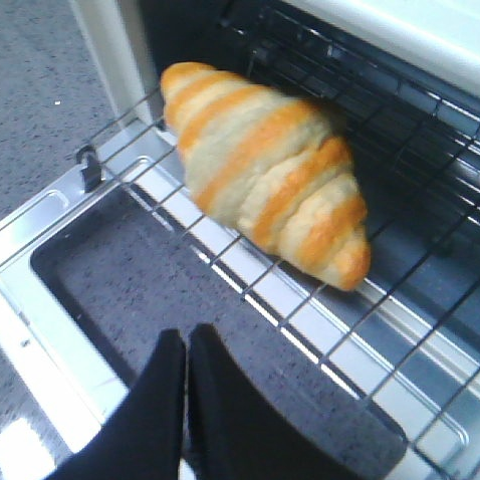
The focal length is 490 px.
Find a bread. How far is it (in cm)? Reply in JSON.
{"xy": [267, 160], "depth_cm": 21.6}
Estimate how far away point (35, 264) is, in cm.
30.5
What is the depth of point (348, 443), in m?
0.258
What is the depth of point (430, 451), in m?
0.226
